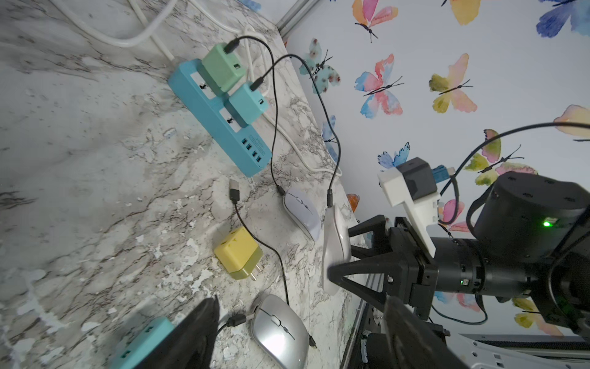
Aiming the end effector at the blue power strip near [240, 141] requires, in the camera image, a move up.
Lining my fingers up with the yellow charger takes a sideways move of 0.07 meters left.
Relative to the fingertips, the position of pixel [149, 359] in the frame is lower.
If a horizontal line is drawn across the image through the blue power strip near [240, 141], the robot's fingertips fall below it.
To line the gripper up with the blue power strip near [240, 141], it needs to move 0.08 meters left.
